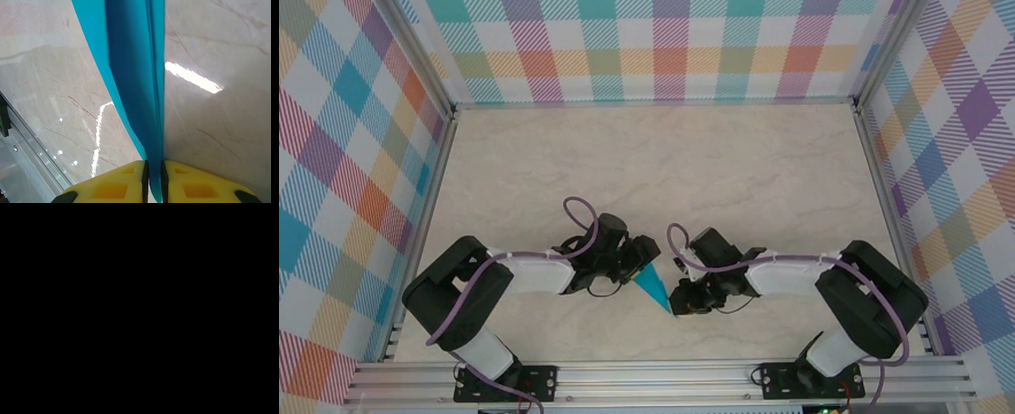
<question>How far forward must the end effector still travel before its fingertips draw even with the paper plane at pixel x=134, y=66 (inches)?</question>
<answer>roughly 0.4 in</answer>
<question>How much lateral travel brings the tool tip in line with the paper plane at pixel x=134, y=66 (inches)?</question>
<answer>left: 0.3 in</answer>
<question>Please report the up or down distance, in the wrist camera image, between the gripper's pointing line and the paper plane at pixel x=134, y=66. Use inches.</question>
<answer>up: 1.9 in</answer>
